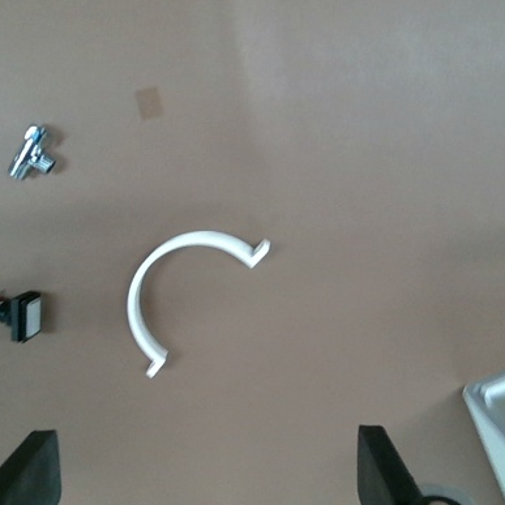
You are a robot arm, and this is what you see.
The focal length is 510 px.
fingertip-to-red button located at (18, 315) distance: 44.7 centimeters.
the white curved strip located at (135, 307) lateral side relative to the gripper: Left.
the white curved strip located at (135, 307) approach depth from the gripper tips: 39.1 centimeters.
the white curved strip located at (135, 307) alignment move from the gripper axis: Left 10.9 centimeters, down 3.8 centimeters.
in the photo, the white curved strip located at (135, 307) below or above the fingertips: Above.
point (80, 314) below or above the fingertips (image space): Above.
